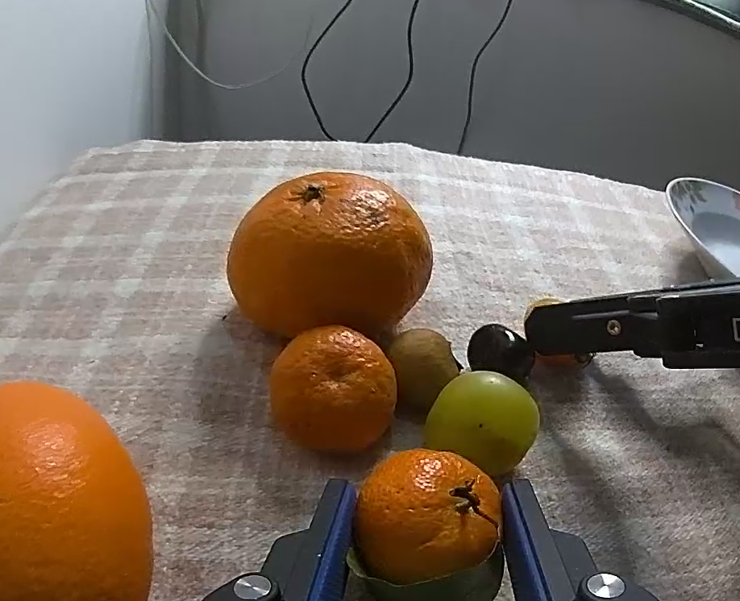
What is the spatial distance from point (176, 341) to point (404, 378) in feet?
0.287

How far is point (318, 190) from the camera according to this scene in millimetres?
165

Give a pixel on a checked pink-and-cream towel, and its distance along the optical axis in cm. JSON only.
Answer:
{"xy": [133, 282], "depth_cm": 20.4}

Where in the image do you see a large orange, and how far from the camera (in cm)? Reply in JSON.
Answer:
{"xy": [32, 524], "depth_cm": 6.9}

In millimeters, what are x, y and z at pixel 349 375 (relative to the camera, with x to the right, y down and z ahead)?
(-6, 21, 136)

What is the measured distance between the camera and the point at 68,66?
1.012ft

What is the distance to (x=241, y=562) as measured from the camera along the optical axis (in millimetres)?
114

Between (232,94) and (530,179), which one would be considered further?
(232,94)

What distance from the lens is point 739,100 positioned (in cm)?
53.4

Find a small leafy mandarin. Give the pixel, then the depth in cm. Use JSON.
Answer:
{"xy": [427, 516], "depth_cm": 9.3}

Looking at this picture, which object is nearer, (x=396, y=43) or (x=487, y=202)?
(x=487, y=202)

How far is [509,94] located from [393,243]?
1.632 feet

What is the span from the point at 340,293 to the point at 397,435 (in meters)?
0.048

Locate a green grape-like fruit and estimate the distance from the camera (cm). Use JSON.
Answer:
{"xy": [481, 423], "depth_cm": 13.0}

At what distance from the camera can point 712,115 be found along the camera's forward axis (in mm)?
556

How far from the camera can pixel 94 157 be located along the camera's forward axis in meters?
0.309

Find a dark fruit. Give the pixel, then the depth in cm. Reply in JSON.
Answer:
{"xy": [497, 350], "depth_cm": 16.4}

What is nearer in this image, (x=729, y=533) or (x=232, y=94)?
(x=729, y=533)

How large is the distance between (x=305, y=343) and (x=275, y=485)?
42 mm

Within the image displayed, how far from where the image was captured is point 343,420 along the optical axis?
133mm

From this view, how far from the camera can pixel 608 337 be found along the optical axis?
14.2 centimetres

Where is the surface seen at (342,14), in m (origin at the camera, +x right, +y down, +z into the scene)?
(-0.040, -0.324, 0.493)

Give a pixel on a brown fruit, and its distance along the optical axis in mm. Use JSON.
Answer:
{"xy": [423, 366], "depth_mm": 155}
